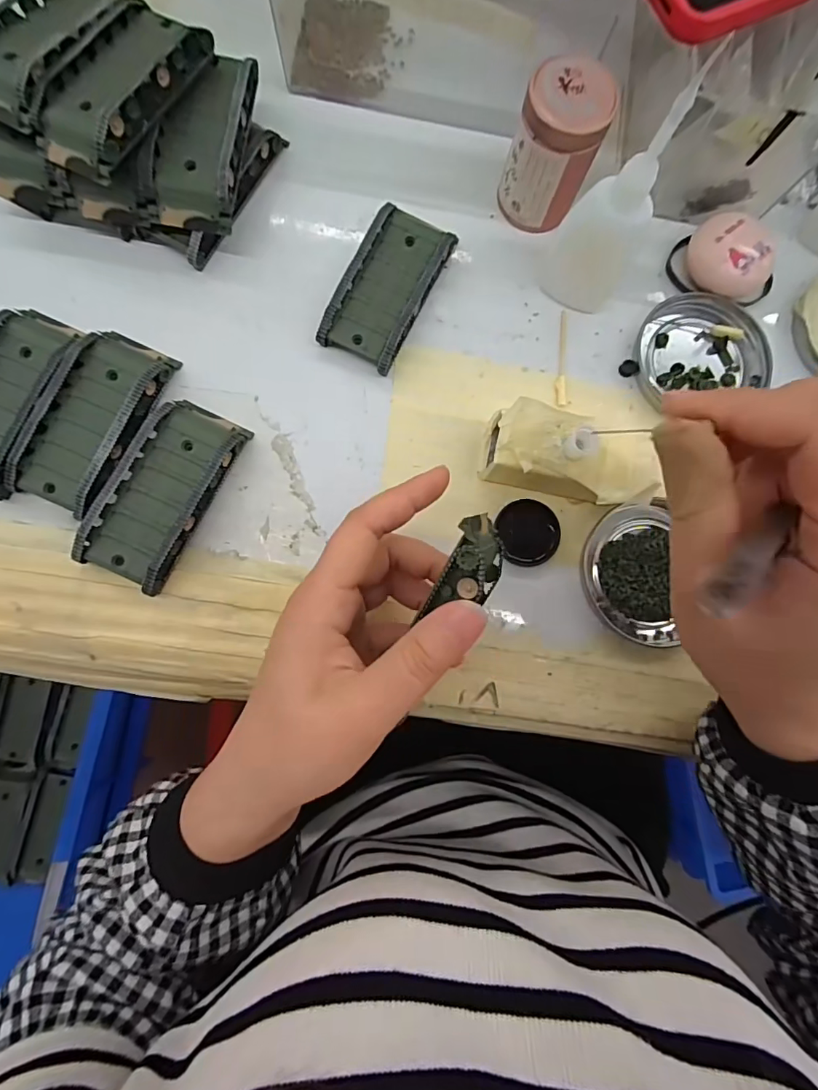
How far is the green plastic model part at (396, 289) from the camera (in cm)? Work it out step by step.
Opposite edges: (420, 219), (349, 353)
Real size: about 8.5 cm
Size in the image = sqrt((420 - 349)^2 + (353 - 219)^2) = 152 px
Focal length: about 490 px
Depth = focal length * real size / size in the image = 490 * 8.5 / 152 = 27.4 cm
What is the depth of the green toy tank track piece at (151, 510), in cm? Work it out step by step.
Opposite edges: (206, 410), (110, 572)
Real size: about 9.7 cm
Size in the image = sqrt((206 - 110)^2 + (572 - 410)^2) = 188 px
Depth = focal length * real size / size in the image = 490 * 9.7 / 188 = 25.3 cm
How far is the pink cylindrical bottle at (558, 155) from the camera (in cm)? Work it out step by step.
Opposite edges: (585, 57), (532, 233)
Real size: about 10.0 cm
Size in the image = sqrt((585 - 532)^2 + (233 - 57)^2) = 184 px
Depth = focal length * real size / size in the image = 490 * 10.0 / 184 = 26.6 cm
